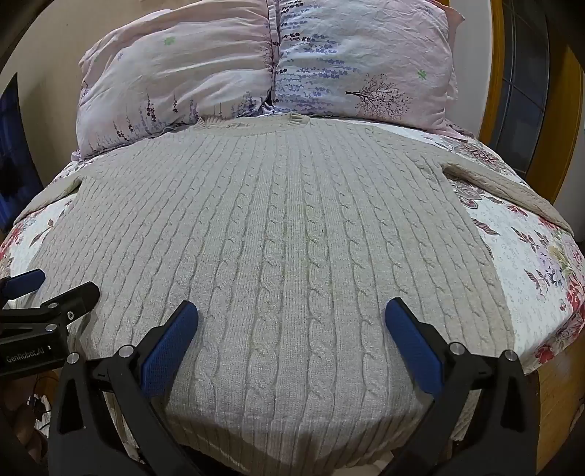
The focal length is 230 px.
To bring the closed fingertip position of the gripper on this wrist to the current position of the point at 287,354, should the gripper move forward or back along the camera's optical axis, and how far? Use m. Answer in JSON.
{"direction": "back", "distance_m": 0.048}

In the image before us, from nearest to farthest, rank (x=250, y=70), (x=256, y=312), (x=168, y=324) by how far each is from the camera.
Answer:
(x=168, y=324) → (x=256, y=312) → (x=250, y=70)

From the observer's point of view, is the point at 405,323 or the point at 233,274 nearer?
the point at 405,323

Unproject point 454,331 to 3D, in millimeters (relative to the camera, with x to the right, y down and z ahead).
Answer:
(79, 46, 82)

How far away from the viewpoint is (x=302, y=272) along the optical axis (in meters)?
0.112

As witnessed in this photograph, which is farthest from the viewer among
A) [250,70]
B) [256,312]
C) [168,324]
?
[250,70]

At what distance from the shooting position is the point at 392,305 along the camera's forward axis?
0.088 metres

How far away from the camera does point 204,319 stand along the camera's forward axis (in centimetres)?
9.1

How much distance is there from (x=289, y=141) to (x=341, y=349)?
0.758ft

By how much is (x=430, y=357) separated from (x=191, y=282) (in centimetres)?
11.1

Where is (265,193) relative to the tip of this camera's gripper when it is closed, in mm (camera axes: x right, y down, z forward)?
(-21, -69, 36)

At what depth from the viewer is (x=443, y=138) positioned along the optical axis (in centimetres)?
36.5

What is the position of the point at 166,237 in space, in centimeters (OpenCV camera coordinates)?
(-8.1, 0.0, 12.8)

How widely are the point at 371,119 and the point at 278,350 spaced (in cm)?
47.2

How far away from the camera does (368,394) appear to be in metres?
0.067

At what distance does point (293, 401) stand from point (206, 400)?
33 millimetres

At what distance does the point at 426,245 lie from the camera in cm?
12.5

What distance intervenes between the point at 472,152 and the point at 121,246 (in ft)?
1.973

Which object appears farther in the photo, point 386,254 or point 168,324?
point 386,254

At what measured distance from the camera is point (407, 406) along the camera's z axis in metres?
0.061

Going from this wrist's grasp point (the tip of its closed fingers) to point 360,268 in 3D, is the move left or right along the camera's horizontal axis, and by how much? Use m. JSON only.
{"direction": "right", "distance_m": 0.035}

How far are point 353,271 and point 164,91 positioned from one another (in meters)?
0.455

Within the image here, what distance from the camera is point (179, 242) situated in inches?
4.95

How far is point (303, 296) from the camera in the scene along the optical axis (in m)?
0.102

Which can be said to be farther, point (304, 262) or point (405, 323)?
point (304, 262)

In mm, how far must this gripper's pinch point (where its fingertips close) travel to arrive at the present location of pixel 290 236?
37

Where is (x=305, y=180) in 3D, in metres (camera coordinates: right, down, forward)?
(0.011, -0.046, 0.179)
